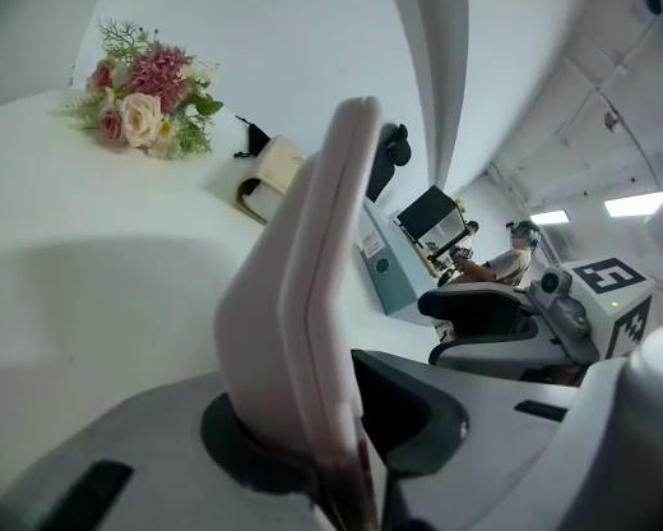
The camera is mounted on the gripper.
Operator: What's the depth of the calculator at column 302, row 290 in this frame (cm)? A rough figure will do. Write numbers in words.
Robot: six centimetres
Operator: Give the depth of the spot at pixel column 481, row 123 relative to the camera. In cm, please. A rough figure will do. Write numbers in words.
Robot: one hundred seven centimetres
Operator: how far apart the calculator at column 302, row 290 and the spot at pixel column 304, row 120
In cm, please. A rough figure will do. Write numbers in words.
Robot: seventy-seven centimetres
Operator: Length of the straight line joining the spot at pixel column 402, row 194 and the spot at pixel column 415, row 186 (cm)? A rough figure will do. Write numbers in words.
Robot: twenty-two centimetres
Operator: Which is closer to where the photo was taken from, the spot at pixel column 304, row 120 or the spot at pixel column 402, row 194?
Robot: the spot at pixel column 304, row 120
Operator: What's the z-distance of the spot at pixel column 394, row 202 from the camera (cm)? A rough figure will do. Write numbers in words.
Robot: two hundred twenty-seven centimetres
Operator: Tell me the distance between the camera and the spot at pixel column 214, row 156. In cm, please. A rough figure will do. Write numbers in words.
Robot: twenty-one centimetres
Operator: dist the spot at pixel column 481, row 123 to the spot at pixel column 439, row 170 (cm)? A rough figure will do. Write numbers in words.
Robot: ninety-four centimetres
